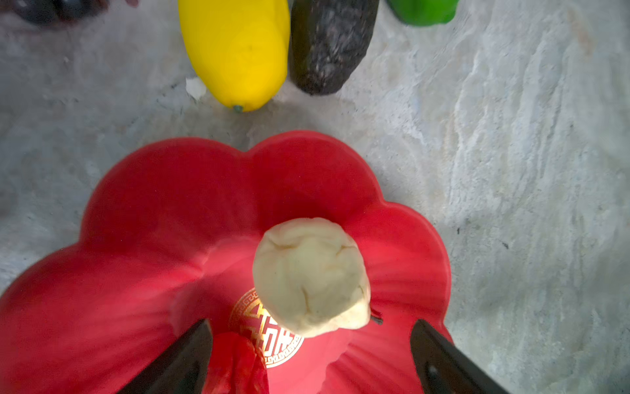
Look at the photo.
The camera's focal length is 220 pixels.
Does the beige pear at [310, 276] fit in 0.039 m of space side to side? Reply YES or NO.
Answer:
NO
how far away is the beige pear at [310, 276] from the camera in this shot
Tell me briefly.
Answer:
The camera is 0.114 m from the beige pear at [310, 276].
